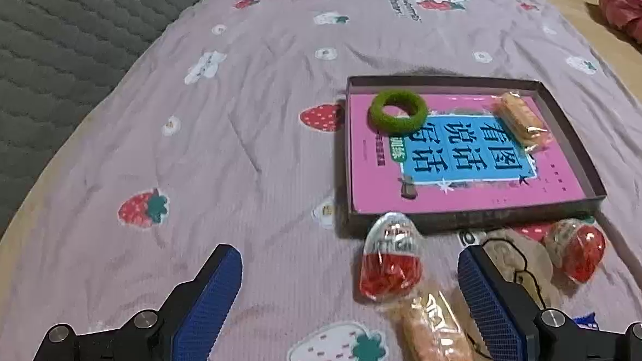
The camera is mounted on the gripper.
Input: Want the wrapped orange snack seen at (521, 119) closer to the image centre? Push it from which side, right or left?
Output: right
Input: A person stands opposite the camera, facing it. Is 'reach left from the wrapped orange snack seen at (521, 119)' the right advice for getting the red-and-white egg-shaped capsule seen at (390, 264)?
Output: no
Input: To blur out the part of the shallow dark tray seen at (574, 144) for privacy, which half of the image should I blur, left or right?
Output: right
